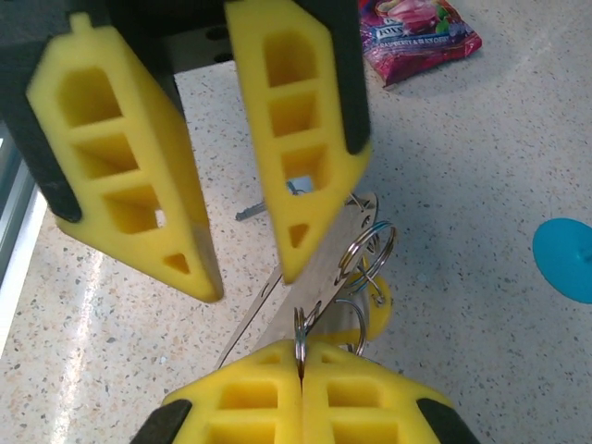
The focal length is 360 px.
### I want to know how far the surface at [481, 40] is from the camera.
37.9 centimetres from the camera.

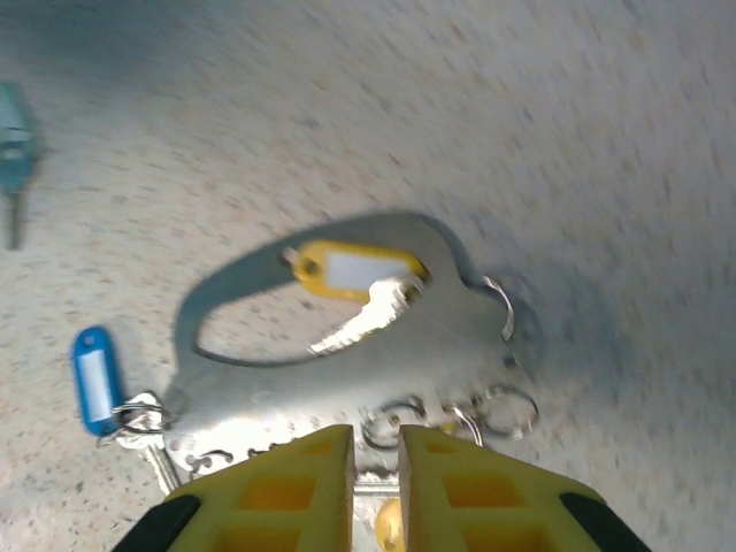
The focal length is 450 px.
### I want to know how far the surface at [385, 251] is from the camera.
16.8 centimetres from the camera.

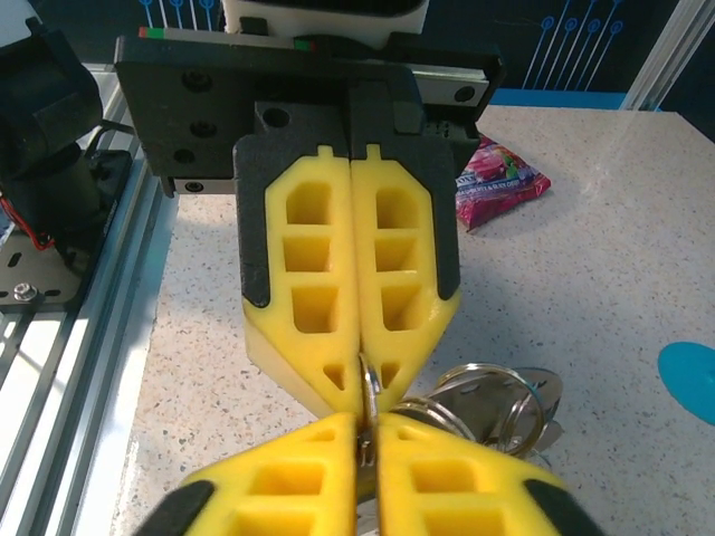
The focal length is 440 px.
### I want to know how far the surface at [310, 314] is from the camera.
10.2 centimetres from the camera.

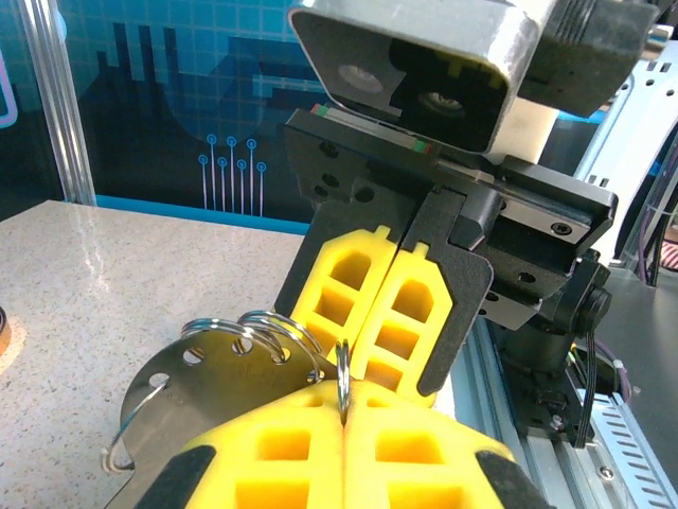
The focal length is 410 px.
### I want to know how far the surface at [218, 464] is from the camera.
6.0 centimetres from the camera.

